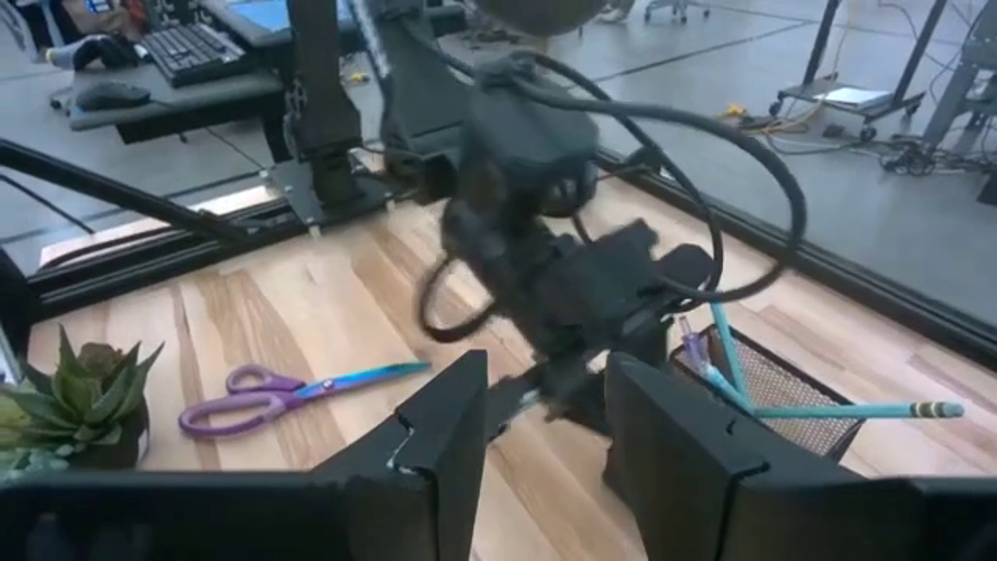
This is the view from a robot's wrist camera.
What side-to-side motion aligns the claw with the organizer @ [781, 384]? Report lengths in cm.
Right: 17.0 cm
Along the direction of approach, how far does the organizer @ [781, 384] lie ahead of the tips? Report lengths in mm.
186 mm
